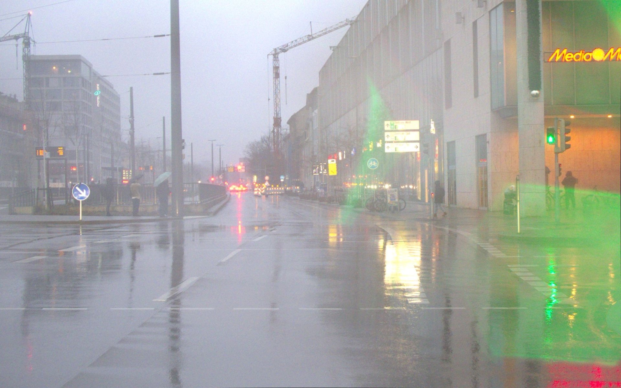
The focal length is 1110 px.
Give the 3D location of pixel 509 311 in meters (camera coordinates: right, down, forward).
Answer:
(9.21, 5.54, 50.70)

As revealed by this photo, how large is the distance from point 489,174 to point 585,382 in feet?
151

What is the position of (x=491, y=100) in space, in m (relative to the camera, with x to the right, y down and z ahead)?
(8.61, -4.18, 52.05)

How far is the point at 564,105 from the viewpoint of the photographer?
48.1 m

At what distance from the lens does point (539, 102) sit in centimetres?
4457

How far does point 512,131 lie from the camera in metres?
50.4

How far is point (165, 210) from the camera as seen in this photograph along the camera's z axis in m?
47.6

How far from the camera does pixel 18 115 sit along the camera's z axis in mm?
38188

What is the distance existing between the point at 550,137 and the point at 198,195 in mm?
17025

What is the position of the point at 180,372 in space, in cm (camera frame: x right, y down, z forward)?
(-100, 142, 865)

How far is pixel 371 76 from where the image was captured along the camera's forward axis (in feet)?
184

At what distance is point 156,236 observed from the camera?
129 ft

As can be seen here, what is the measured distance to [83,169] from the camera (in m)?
38.8

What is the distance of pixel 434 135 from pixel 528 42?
1191 centimetres

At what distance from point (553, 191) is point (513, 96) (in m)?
5.42

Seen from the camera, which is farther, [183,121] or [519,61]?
[519,61]

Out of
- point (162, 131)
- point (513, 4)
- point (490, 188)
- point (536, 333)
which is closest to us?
point (162, 131)

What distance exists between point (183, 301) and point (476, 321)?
43.5 metres

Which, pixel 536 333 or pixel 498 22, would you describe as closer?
pixel 536 333

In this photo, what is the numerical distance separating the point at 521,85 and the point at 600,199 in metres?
6.92

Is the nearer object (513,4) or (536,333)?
(536,333)

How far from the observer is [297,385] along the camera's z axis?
820 cm

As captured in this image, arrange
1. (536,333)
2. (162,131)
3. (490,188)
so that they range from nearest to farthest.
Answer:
(162,131) → (536,333) → (490,188)
